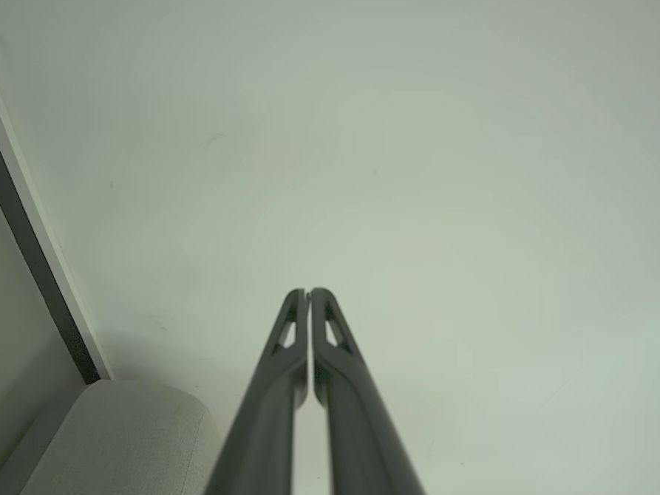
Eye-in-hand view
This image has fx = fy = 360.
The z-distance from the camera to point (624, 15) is 19.1 inches.
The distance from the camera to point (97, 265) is 24.5 inches.
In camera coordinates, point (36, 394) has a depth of 23.9 inches.
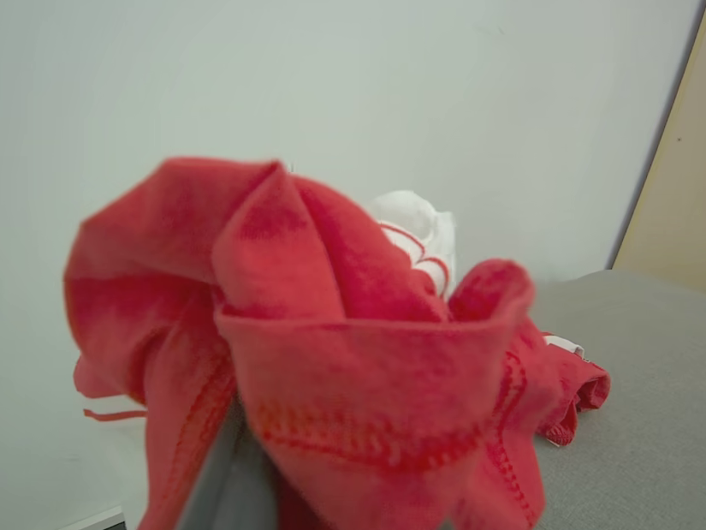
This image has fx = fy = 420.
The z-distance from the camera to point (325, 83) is 24.2 inches.
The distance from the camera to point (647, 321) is 33.6 inches.
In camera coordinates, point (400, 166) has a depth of 30.4 inches.
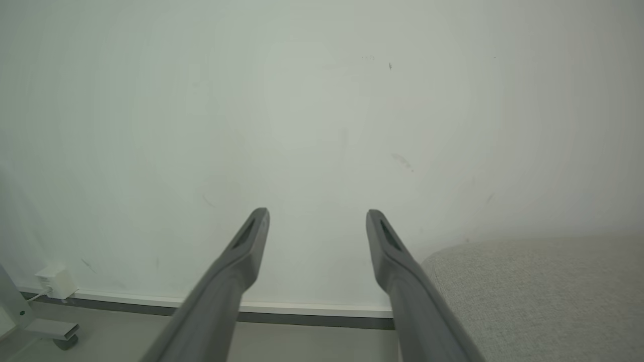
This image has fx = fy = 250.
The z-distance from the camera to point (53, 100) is 20.5 inches.
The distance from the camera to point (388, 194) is 19.1 inches.
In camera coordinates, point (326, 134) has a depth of 18.0 inches.
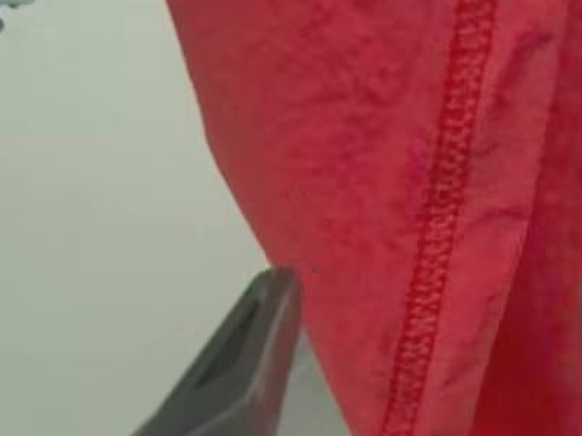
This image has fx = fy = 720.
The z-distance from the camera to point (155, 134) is 34.0 inches.
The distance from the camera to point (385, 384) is 4.6 inches.
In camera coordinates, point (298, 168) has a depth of 4.8 inches.
